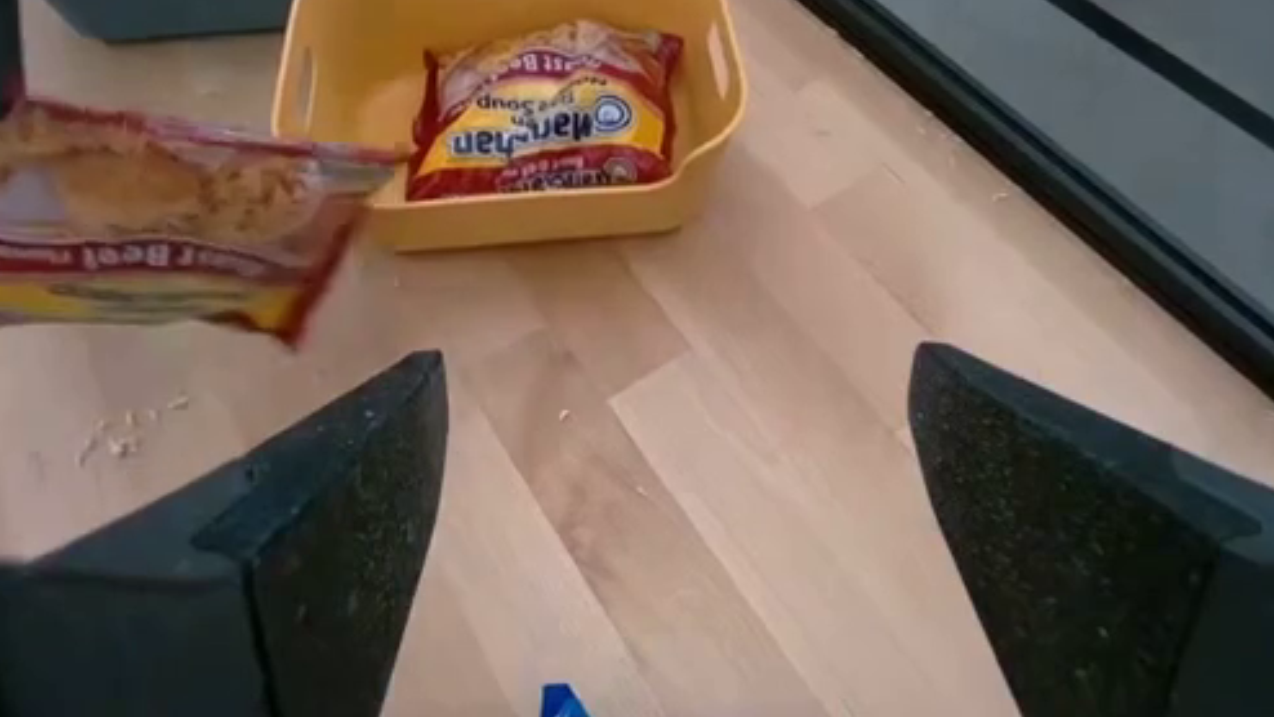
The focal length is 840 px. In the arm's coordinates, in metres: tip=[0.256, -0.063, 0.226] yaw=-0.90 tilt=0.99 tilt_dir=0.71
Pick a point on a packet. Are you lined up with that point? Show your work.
Packet: at (545, 114)
Spot straight below the gripper: (661, 694)
Offset right in the image ≈ -0.044 m
Offset up in the image ≈ 0.235 m
Image right, in the arm's axes = (cos(yaw), sin(yaw)) = (cos(-0.90), sin(-0.90)) = (0.622, -0.783)
Image up, in the arm's axes = (-sin(yaw), cos(yaw)) = (0.783, 0.622)
Move = offset right · image right + offset up · image up = -0.044 · (0.622, -0.783) + 0.235 · (0.783, 0.622) = (0.157, 0.181) m
Target = tip + move = (0.256, -0.063) + (0.157, 0.181) = (0.413, 0.118) m
Distance to move = √(0.157² + 0.181²) = 0.240 m
Lined up (within 0.02 m)? 0.240 ≥ 0.02, so no
